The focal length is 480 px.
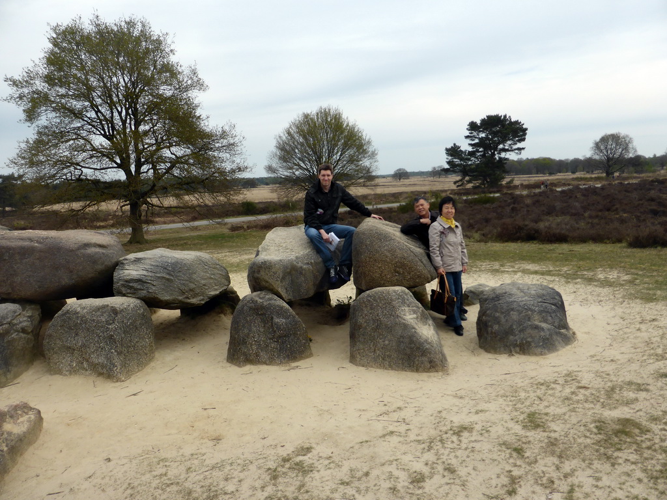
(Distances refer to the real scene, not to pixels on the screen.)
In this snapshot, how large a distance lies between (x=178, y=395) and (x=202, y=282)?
1950 millimetres

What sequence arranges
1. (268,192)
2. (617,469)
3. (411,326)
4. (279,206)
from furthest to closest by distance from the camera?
(268,192)
(279,206)
(411,326)
(617,469)

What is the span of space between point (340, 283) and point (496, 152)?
4330 centimetres

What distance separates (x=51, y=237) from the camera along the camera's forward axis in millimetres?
6355

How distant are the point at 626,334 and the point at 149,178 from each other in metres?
18.7

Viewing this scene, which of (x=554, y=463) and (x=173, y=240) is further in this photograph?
(x=173, y=240)

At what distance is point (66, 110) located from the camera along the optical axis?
1852 cm

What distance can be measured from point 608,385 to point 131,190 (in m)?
18.7

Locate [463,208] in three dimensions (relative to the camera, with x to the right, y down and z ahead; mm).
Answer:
(7382, -2387, 27172)

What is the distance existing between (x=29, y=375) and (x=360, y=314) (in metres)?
4.21

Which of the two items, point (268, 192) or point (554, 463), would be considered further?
point (268, 192)

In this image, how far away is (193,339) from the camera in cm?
734

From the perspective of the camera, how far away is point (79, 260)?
634 cm

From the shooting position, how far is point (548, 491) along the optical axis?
3.26 m

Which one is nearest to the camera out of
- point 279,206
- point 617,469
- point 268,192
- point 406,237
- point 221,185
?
point 617,469

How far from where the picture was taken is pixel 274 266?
6262 mm

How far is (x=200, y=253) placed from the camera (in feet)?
24.6

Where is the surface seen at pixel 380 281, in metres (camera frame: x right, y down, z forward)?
(0.63, 0.43, 6.48)

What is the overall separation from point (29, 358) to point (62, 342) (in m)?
0.73

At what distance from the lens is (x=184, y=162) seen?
790 inches

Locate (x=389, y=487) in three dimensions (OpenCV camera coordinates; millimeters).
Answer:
(407, 1733, 3492)

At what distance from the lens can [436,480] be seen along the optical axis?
3.52 meters

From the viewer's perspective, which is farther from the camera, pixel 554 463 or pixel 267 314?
pixel 267 314
